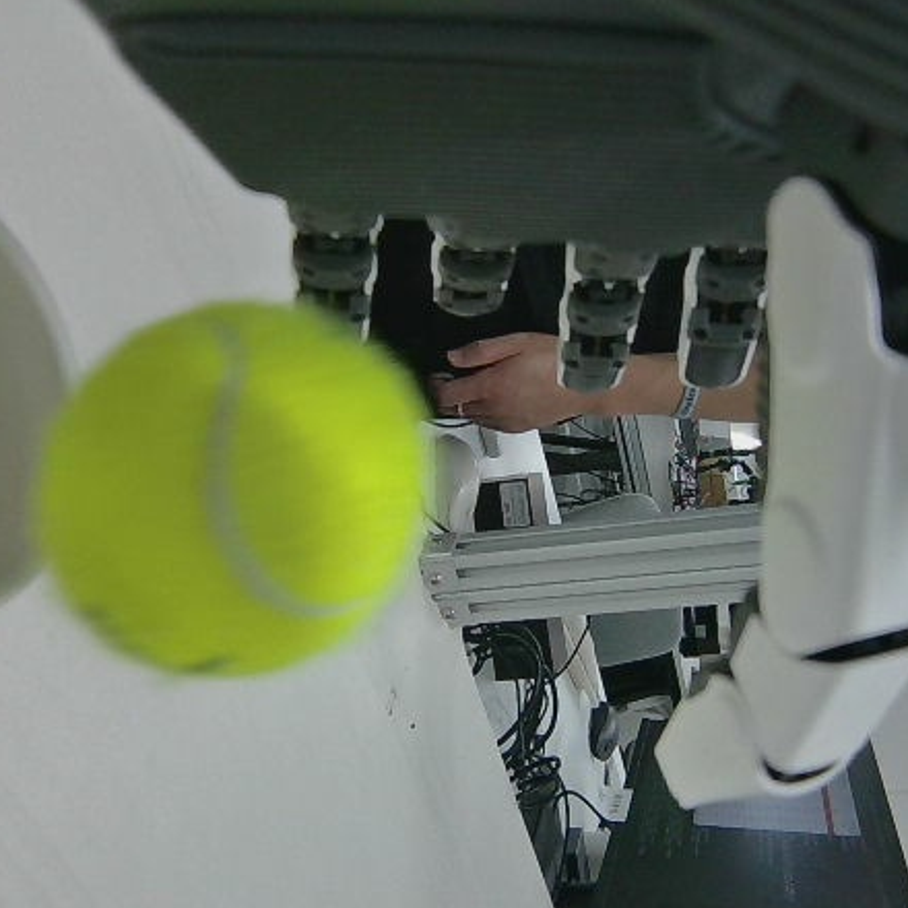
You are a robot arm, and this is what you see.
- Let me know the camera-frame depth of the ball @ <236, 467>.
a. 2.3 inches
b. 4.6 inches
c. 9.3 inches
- b
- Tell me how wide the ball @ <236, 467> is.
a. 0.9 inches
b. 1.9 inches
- b
